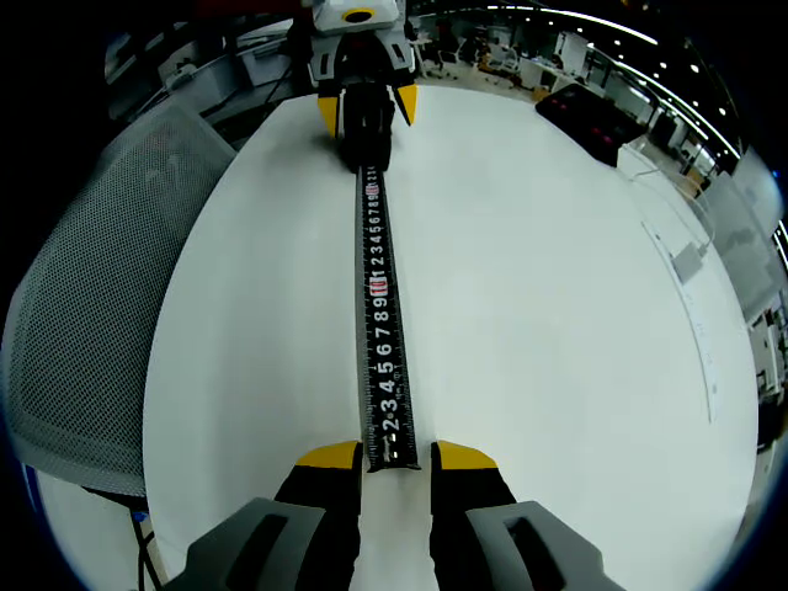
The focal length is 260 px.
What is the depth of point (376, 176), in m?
0.21
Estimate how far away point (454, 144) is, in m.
0.26
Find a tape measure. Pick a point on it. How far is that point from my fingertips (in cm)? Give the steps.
Where the fingertips would meet: at (404, 431), depth: about 12.5 cm
Tape measure: at (389, 436), depth: about 11.6 cm
Ahead = object depth - fingertip depth = 11.6 - 12.5 = -0.9 cm
Right of the fingertips: about -0.7 cm
Down from the fingertips: about -0.2 cm
Straight-line distance = sqrt(ahead^2 + right^2 + down^2) = sqrt((-0.9)^2 + (-0.7)^2 + (-0.2)^2) = 1.2 cm
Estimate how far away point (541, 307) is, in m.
0.16
